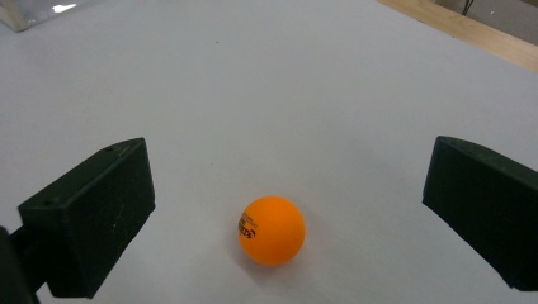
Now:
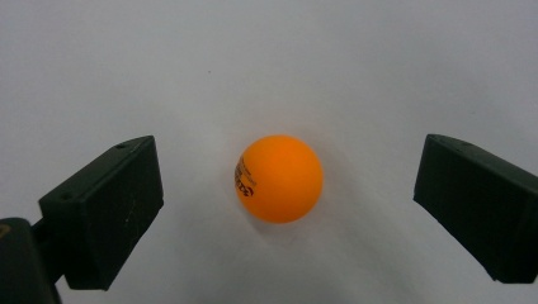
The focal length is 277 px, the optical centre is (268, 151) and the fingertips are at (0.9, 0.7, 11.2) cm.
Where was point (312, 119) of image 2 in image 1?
[293, 191]
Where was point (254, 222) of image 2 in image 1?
[253, 276]
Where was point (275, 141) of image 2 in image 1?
[270, 198]
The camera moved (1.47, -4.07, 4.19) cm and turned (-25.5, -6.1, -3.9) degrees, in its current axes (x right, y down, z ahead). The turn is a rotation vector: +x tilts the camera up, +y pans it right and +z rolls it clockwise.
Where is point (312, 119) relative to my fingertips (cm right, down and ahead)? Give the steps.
Match in image 1: (293, 191)
Lens distortion: small
Without the rotation = (293, 191) rotated by (25.5, 6.1, 3.9) degrees = (327, 67)
Parallax in y = 67 - 119 = -52 px
Pixels from centre = 67 - 151 = -84 px
Depth = (focal length * move down - pixels from centre * move ahead) / parallax = (277 * (-4.07) - (-84) * 4.19) / (-52) = (-1127.39 - (-351.96)) / (-52) = -775.43 / (-52) = 14.9 cm
Right of the camera = (x - centre x) * depth / focal length = (312 - 268) * 14.9 / 277 = 2.4 cm
Down from the camera = (y - centre y) * depth / focal length = (119 - 151) * 14.9 / 277 = -1.7 cm
Offset = (right, down, depth) - fingertips = (2.4, -1.7, 14.9) - (0.9, 0.7, 11.2) = (1.5, -2.4, 3.7) cm
Between the fingers? no
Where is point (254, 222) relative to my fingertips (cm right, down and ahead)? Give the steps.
Match in image 1: (253, 276)
Lens distortion: small
Without the rotation = (253, 276) rotated by (25.5, 6.1, 3.9) degrees = (279, 145)
Parallax in y = 145 - 222 = -77 px
Pixels from centre = 145 - 151 = -6 px
Depth = (focal length * move down - pixels from centre * move ahead) / parallax = (277 * (-4.07) - (-6) * 4.19) / (-77) = (-1127.39 - (-25.14)) / (-77) = -1102.25 / (-77) = 14.3 cm
Right of the camera = (x - centre x) * depth / focal length = (254 - 268) * 14.3 / 277 = -0.7 cm
Down from the camera = (y - centre y) * depth / focal length = (222 - 151) * 14.3 / 277 = 3.7 cm
Offset = (right, down, depth) - fingertips = (-0.7, 3.7, 14.3) - (0.9, 0.7, 11.2) = (-1.6, 3.0, 3.1) cm
Between the fingers? no
